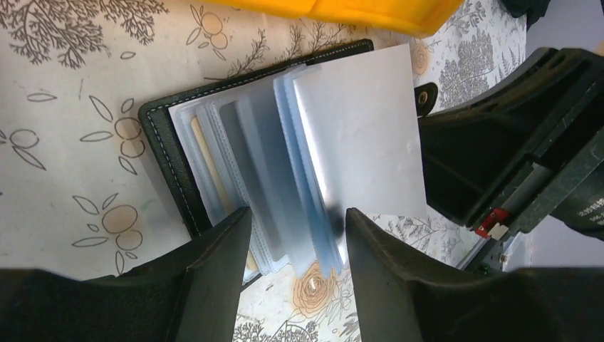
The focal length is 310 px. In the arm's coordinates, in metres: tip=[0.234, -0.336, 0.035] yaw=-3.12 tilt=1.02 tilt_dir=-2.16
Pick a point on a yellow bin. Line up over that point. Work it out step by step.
Yellow bin: pixel (412, 17)
Spot straight below the gripper: (299, 212)
Gap right in the picture ≈ 0.084 m
Gap up in the picture ≈ 0.110 m
Picture right, in the arm's axes = (cos(yaw), sin(yaw)) = (cos(-3.12), sin(-3.12)) = (-1.000, -0.022)
Picture up, in the arm's axes = (-sin(yaw), cos(yaw)) = (0.022, -1.000)
Move = gap right × picture right + gap up × picture up = 0.084 × (-1.000, -0.022) + 0.110 × (0.022, -1.000) = (-0.082, -0.112) m
Goal = tip + move = (0.234, -0.336) + (-0.082, -0.112) = (0.152, -0.448) m
Distance to move = √((-0.082)² + (-0.112)²) = 0.139 m
Lined up already (within 0.02 m)? 0.139 ≥ 0.02, so no
